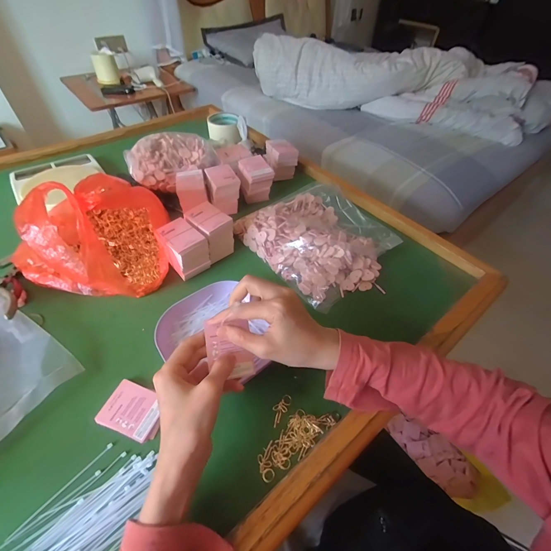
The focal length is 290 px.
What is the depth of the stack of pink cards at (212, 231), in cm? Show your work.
Endpoints: (199, 204), (229, 255)
Physical size ≈ 9.7 cm
Size in pixels = √((229 - 199)² + (255 - 204)²) = 59 px
Depth = focal length · physical size / size in pixels = 290 · 9.7 / 59 = 47.7 cm
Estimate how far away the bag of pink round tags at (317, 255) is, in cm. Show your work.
Endpoints: (278, 200), (384, 293)
Physical size ≈ 24.2 cm
Size in pixels = √((384 - 278)² + (293 - 200)²) = 141 px
Depth = focal length · physical size / size in pixels = 290 · 24.2 / 141 = 49.8 cm
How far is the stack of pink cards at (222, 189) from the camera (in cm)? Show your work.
Endpoints: (219, 164), (231, 215)
Physical size ≈ 10.0 cm
Size in pixels = √((231 - 219)² + (215 - 164)²) = 52 px
Depth = focal length · physical size / size in pixels = 290 · 10.0 / 52 = 55.8 cm
